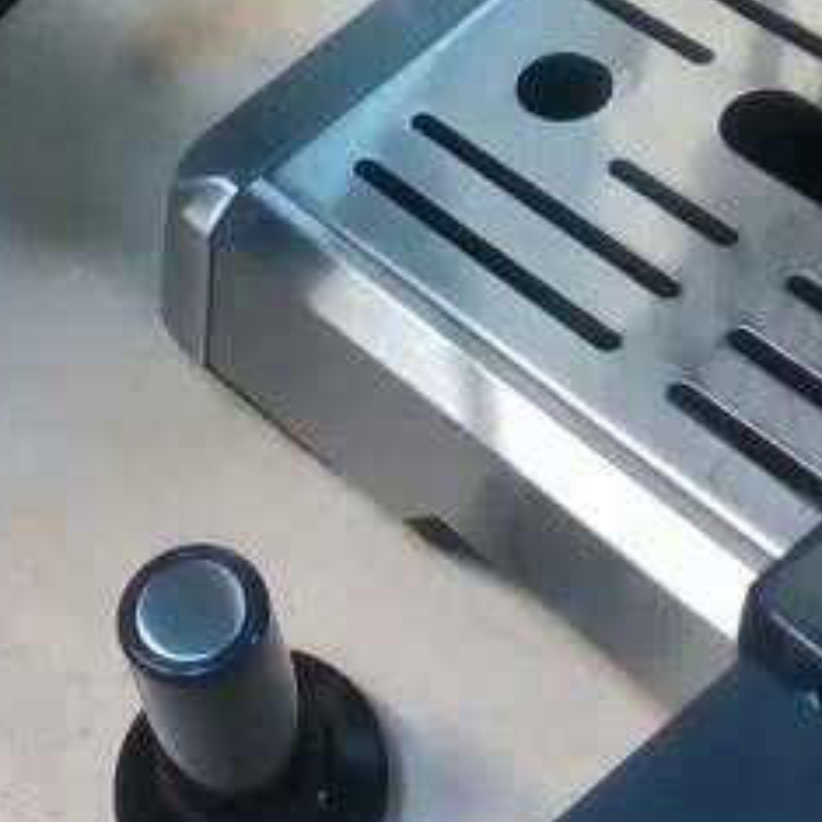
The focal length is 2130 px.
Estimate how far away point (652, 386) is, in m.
0.370
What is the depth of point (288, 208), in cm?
40.9
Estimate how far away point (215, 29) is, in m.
0.526
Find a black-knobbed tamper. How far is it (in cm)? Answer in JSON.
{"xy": [243, 715], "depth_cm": 34.6}
